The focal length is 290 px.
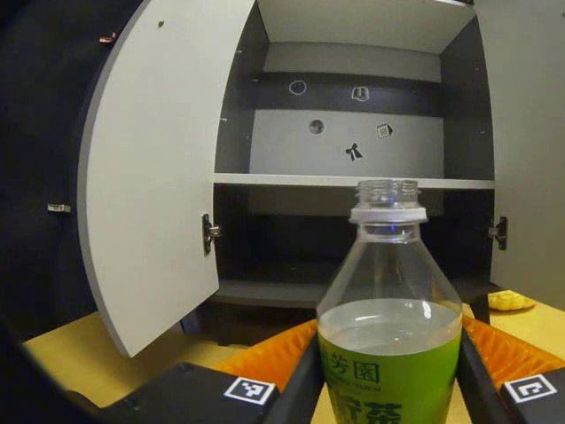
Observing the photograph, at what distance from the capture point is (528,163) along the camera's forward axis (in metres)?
0.276

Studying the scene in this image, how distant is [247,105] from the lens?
613 millimetres

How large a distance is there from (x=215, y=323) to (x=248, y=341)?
0.277 ft

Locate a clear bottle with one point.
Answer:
[389, 358]

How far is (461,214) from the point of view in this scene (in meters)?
0.500

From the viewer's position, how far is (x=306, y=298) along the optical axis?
1.423 feet

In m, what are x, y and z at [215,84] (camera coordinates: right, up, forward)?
(-0.117, 0.208, 0.389)

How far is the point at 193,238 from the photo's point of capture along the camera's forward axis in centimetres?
37.7

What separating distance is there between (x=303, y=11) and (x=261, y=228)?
58.8cm

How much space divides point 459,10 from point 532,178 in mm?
462

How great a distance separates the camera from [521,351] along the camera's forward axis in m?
0.073

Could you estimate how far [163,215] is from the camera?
0.304m

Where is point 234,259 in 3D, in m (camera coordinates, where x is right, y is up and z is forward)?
(-0.100, -0.106, 0.561)

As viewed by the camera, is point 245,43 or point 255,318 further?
point 255,318

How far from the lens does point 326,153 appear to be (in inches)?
26.97

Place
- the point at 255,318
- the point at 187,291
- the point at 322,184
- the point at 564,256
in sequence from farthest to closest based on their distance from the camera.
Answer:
the point at 255,318 → the point at 322,184 → the point at 187,291 → the point at 564,256

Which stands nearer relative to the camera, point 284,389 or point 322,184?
point 284,389

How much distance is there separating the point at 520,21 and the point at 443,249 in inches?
22.82
